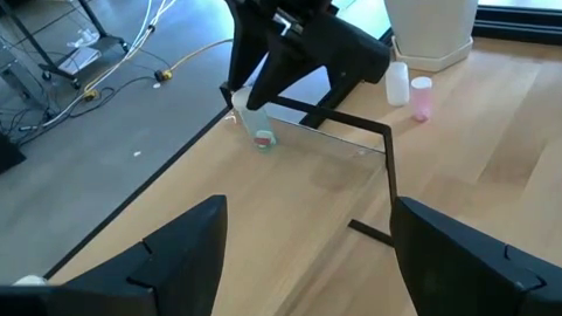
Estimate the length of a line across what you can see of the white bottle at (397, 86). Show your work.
Actual size ~ 6.7 cm
Opposite edges: (397, 62), (397, 105)
Size in pixels = 105 - 62 = 43 px
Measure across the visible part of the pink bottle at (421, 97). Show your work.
Actual size ~ 6.5 cm
Opposite edges: (421, 77), (421, 121)
Size in pixels = 121 - 77 = 44 px
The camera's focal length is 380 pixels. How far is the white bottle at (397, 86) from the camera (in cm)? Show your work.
Depth = focal length * actual size / size in pixels = 380 * 6.7 / 43 = 59.2 cm
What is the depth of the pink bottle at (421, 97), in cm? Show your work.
Depth = focal length * actual size / size in pixels = 380 * 6.5 / 44 = 56.1 cm
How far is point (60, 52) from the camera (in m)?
3.413
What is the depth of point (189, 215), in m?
0.092
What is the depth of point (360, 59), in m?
0.253
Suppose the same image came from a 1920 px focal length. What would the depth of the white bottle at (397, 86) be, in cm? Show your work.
Depth = focal length * actual size / size in pixels = 1920 * 6.7 / 43 = 299.2 cm
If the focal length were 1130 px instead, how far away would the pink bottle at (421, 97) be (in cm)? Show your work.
Depth = focal length * actual size / size in pixels = 1130 * 6.5 / 44 = 166.9 cm
